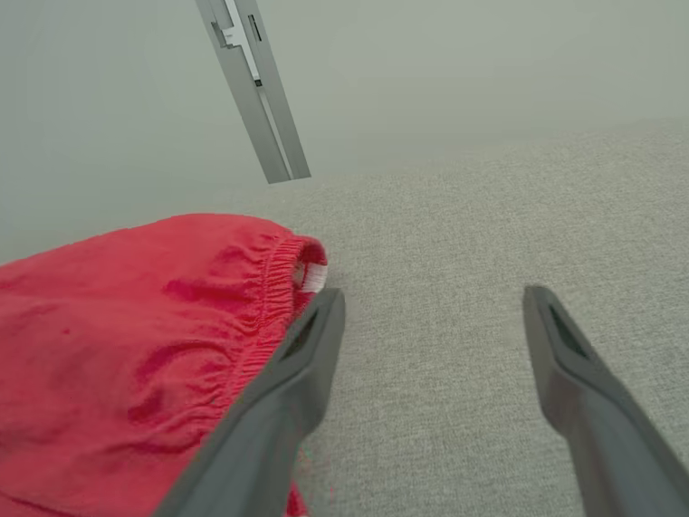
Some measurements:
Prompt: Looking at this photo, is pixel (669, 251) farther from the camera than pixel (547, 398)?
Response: yes

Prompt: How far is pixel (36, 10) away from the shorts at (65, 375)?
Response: 69.7 cm

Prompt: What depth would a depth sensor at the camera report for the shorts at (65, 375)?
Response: 21.1 cm

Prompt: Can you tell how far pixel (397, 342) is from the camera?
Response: 23.4 cm

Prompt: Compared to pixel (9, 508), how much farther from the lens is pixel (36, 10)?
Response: 47.4 cm

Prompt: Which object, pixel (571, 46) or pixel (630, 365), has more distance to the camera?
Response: pixel (571, 46)

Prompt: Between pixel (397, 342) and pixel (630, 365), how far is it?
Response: 11.3 cm

